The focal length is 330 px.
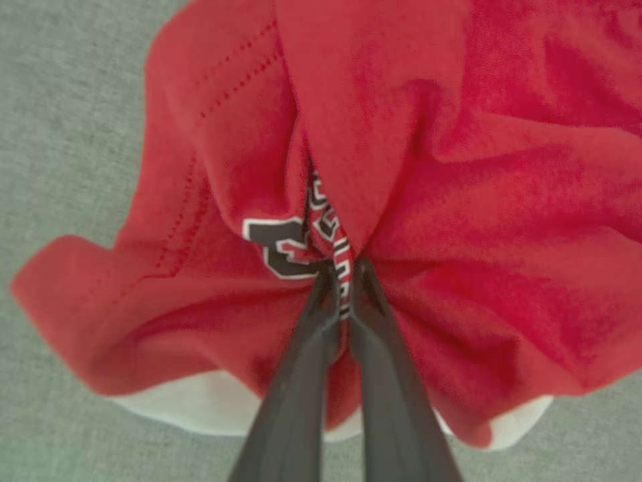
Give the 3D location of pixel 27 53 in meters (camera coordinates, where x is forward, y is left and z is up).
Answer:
(0.082, 0.073, 0.047)

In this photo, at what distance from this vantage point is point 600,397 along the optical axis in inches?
4.48

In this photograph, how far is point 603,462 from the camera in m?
0.120

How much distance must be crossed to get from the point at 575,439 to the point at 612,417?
0.020 m

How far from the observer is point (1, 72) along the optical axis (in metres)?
0.081

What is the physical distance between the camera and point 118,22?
0.085 metres

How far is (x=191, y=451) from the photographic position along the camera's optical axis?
89 mm

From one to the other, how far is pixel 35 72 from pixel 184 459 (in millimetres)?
108

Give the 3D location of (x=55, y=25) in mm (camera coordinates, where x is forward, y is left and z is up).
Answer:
(83, 66, 54)

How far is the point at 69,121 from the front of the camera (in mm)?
84

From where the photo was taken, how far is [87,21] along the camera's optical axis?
3.29 inches

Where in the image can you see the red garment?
(483, 200)

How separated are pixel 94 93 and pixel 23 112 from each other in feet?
0.057

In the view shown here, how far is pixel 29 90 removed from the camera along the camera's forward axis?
82mm
